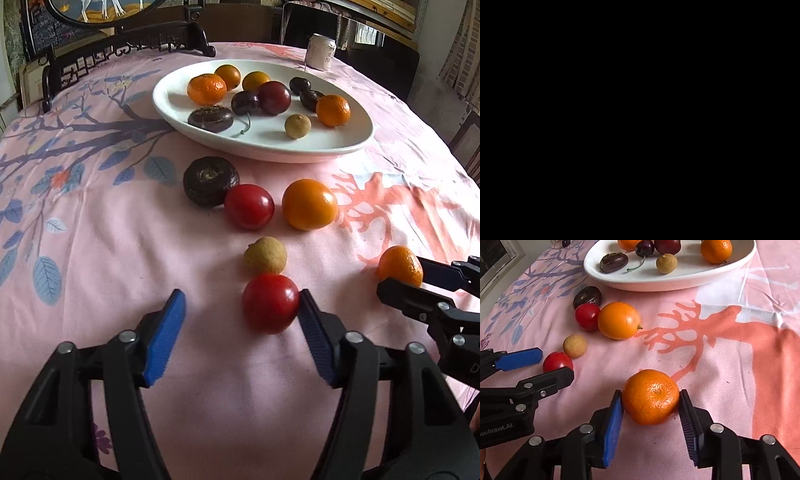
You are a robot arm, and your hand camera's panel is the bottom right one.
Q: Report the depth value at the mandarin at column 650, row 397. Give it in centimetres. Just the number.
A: 10.6
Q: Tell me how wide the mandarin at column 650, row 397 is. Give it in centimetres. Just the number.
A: 3.7
